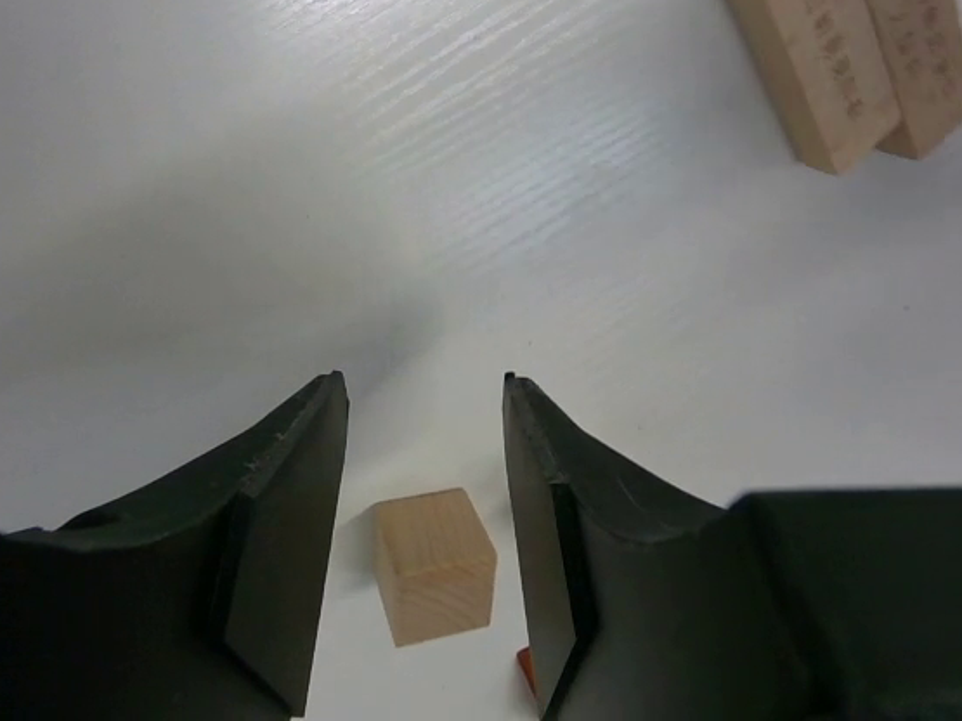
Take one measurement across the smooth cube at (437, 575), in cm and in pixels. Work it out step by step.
True size ≈ 4.1 cm
Opposite edges: (418, 494), (452, 634)
Size in pixels = √((452 - 418)² + (634 - 494)²) = 144 px
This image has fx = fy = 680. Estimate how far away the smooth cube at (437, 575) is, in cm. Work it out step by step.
Depth = focal length × true size / size in pixels = 680 × 4.1 / 144 = 19.4 cm
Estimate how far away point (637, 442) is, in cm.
23.2
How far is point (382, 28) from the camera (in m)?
0.15
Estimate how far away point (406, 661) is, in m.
0.24
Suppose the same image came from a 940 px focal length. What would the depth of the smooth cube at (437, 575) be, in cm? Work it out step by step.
Depth = focal length × true size / size in pixels = 940 × 4.1 / 144 = 26.8 cm
